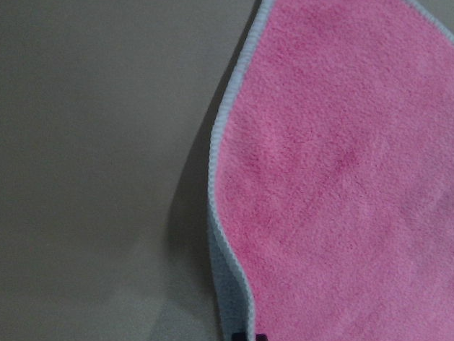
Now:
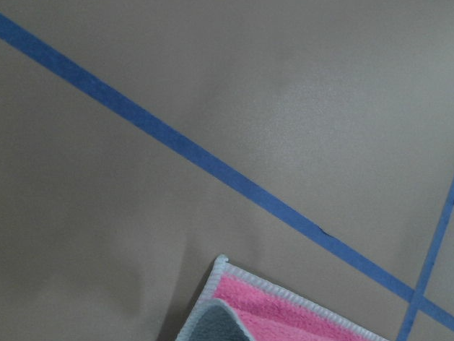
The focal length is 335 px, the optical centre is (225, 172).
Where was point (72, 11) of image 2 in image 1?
out of view
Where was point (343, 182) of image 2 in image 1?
out of view
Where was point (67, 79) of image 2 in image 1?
out of view
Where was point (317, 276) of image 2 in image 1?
out of view
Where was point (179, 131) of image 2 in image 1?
out of view
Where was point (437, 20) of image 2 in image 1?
out of view
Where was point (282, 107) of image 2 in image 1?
out of view
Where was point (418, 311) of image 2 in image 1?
out of view
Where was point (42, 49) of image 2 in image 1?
out of view
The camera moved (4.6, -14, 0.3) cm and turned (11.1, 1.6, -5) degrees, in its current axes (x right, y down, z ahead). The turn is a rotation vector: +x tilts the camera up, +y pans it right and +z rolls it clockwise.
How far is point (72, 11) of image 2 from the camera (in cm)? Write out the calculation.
Match in image 1: out of view, so can't triangulate
Depth by eye ≈ 16.7 cm
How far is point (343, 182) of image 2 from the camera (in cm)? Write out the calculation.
Match in image 1: out of view, so can't triangulate
Depth by eye ≈ 22.5 cm
